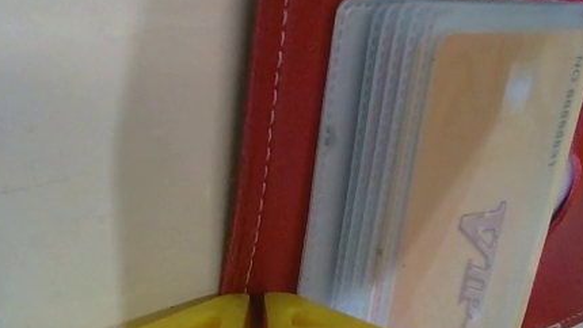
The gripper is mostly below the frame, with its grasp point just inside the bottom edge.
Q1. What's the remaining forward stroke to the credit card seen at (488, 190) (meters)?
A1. 0.019 meters in the pointing direction.

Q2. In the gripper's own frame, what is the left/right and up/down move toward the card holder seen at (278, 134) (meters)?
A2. The alignment correction needed for the card holder seen at (278, 134) in the end effector's frame is 0.004 meters to the right and 0.034 meters up.

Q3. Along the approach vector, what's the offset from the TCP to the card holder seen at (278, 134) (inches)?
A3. Something like 0.2 inches.

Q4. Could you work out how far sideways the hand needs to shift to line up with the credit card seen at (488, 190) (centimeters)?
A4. Roughly 4.6 centimeters to the right for the credit card seen at (488, 190).

